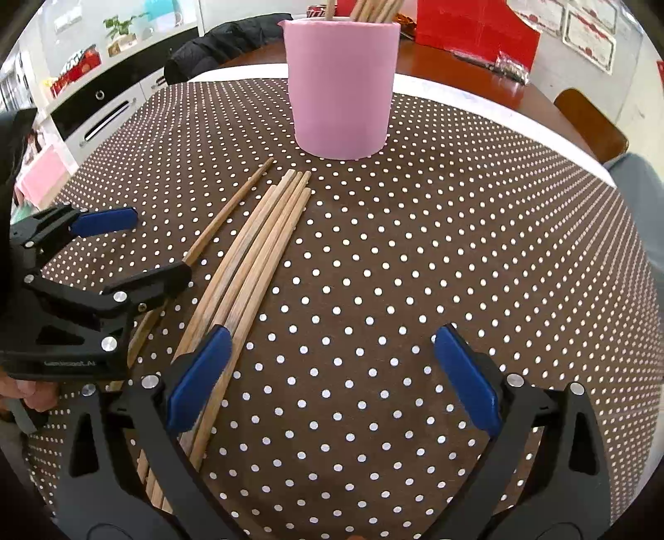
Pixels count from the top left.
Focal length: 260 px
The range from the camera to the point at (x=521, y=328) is 11 centimeters.
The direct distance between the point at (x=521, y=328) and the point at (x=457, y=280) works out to 5 centimeters.
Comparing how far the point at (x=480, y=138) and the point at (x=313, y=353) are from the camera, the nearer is the point at (x=313, y=353).
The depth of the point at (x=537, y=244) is 15 centimeters.
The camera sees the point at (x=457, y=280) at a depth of 13 centimeters.
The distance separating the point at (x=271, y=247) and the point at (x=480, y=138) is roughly 24 centimeters.
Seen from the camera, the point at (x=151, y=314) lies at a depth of 12 centimeters.
